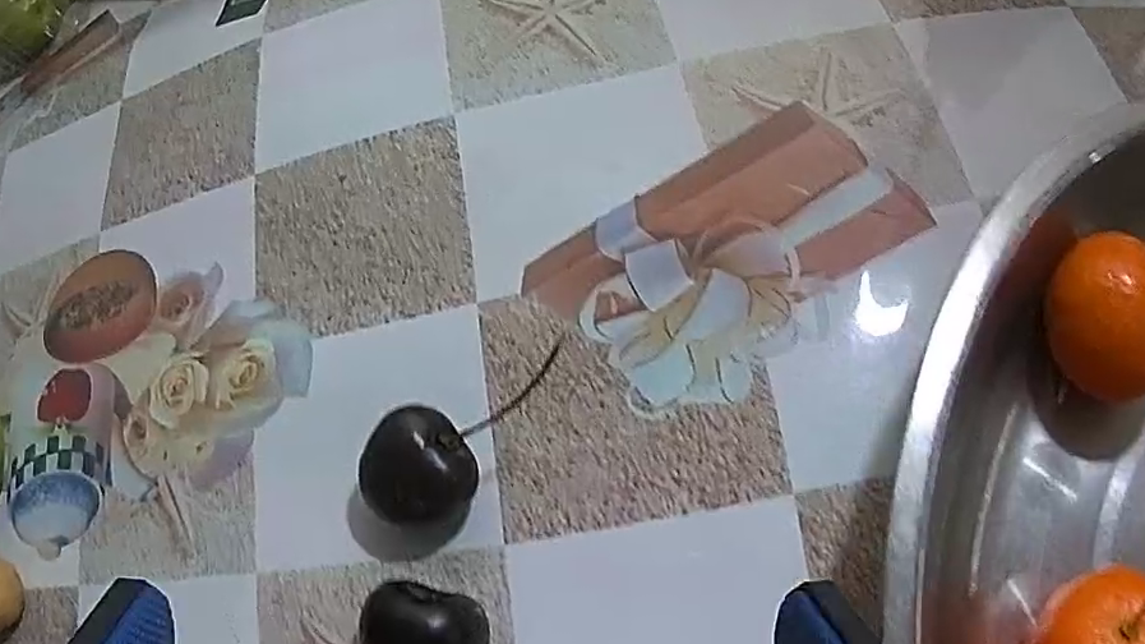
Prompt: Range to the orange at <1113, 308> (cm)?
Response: Approx. 11.9 cm

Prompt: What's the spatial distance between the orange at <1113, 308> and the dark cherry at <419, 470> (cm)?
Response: Approx. 15.4 cm

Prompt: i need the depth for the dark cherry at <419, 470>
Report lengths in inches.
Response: Approx. 6.5 in

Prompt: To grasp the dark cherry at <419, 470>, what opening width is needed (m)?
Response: Approx. 0.026 m

